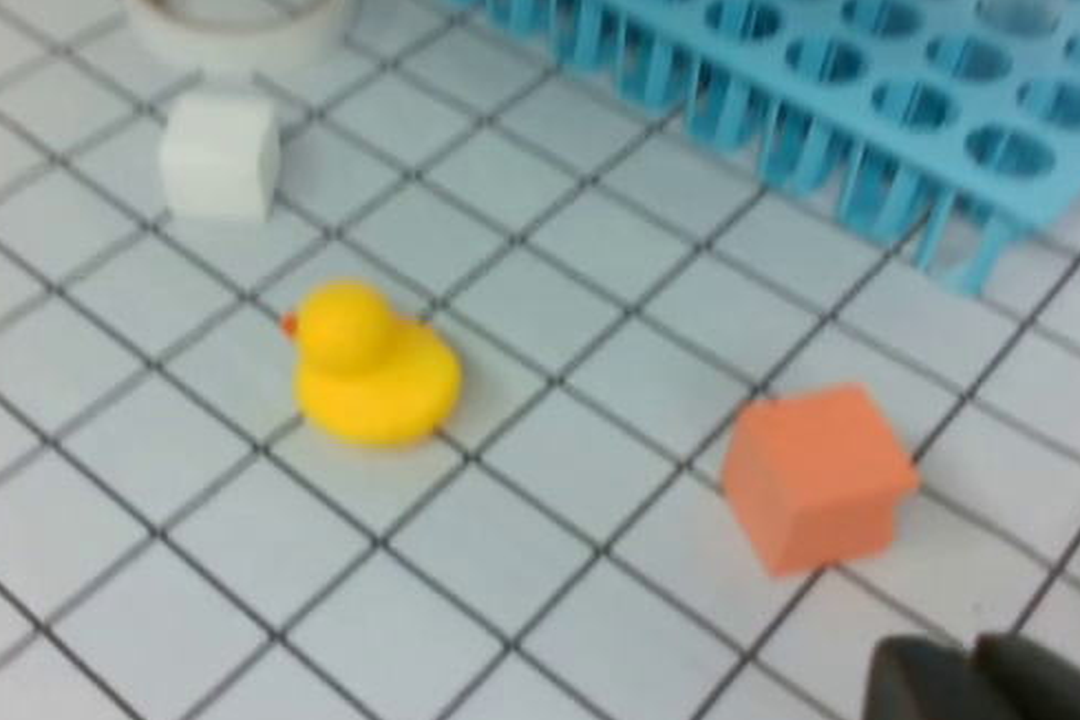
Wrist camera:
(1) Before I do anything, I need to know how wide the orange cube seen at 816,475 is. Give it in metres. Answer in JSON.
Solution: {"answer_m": 0.051}
